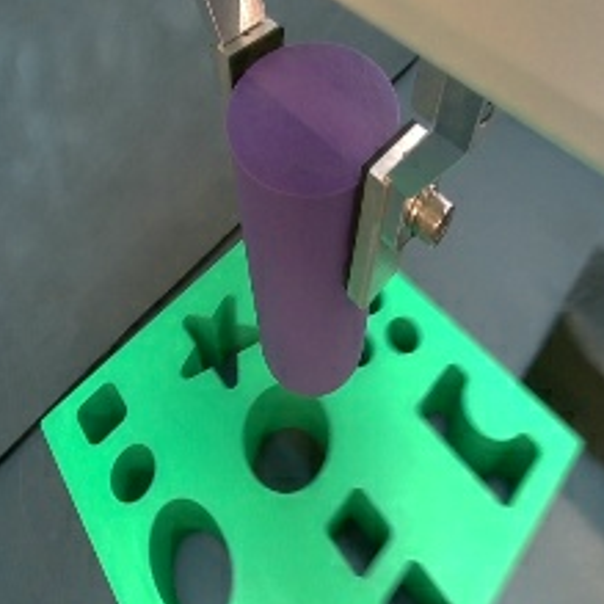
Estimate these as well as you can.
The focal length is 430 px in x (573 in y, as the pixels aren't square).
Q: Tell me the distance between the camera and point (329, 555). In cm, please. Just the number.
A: 21.9
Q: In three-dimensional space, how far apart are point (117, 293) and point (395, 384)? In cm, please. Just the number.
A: 21.7
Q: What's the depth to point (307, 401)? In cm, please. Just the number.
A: 27.1
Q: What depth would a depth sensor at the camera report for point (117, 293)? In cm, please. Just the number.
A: 33.2
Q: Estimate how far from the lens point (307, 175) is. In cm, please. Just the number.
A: 11.0
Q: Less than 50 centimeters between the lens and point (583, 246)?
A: yes
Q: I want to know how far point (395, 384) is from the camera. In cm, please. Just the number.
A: 26.3
